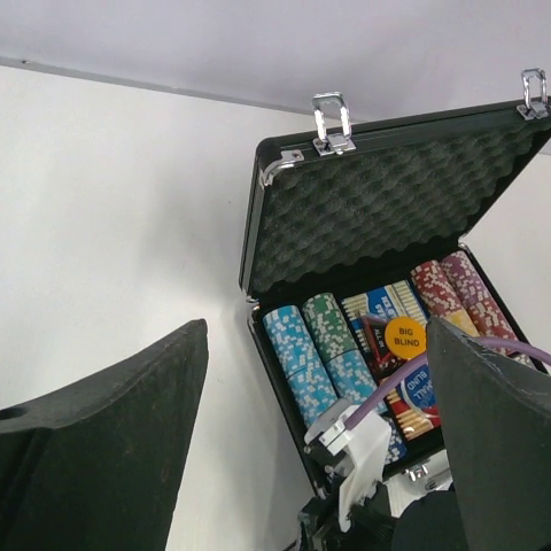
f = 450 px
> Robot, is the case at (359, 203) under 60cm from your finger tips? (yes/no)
Yes.
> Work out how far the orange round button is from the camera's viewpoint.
About 48cm.
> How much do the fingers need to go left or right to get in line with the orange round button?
Right: 9cm.
